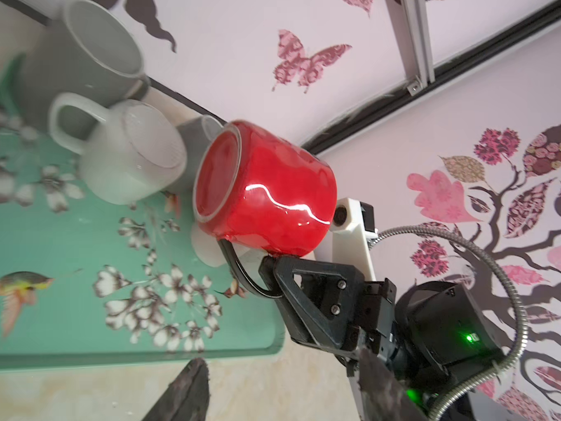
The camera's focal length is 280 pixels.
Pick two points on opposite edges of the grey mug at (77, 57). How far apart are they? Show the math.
Real span ≈ 12.8 cm
Edge pixels: (12, 80), (133, 38)
Apparent span = √((133 - 12)² + (80 - 38)²) = 128 px
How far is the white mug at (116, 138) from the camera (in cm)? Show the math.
Real span ≈ 10.6 cm
Edge pixels: (78, 166), (157, 109)
Apparent span = √((157 - 78)² + (166 - 109)²) = 97 px
Depth = focal length · real span / apparent span = 280 · 10.6 / 97 = 30.6 cm
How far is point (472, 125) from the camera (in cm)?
68.2
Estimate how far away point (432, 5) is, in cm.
54.3
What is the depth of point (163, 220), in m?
0.390
